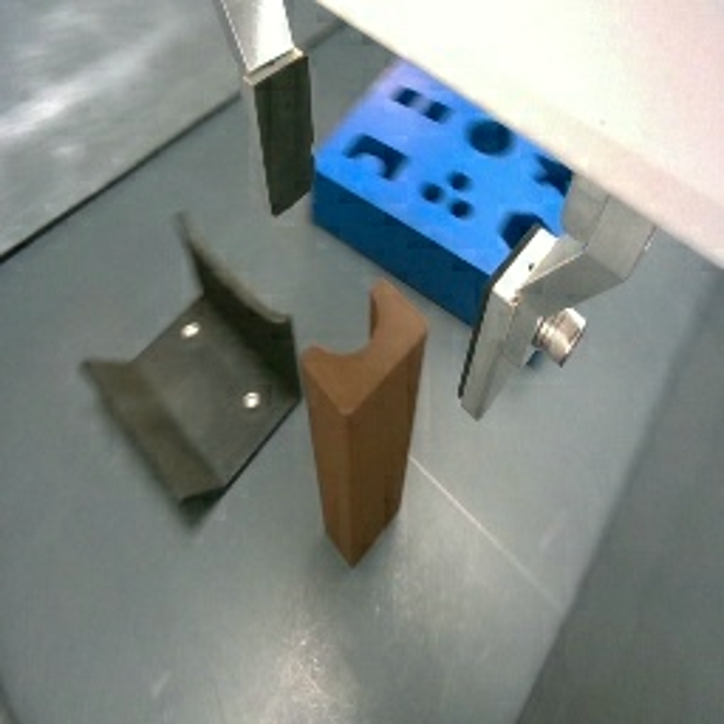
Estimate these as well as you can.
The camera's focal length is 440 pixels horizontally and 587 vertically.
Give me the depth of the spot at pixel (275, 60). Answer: The depth is 5.2 inches.
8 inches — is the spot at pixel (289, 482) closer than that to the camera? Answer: nope
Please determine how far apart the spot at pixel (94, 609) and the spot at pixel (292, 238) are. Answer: It's about 10.7 inches.
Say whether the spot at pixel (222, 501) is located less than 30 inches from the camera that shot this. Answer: yep
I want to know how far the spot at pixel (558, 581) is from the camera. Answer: 11.1 inches.
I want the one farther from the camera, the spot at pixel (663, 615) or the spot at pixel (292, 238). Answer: That's the spot at pixel (292, 238).
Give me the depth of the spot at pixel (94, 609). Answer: About 10.9 inches from the camera.
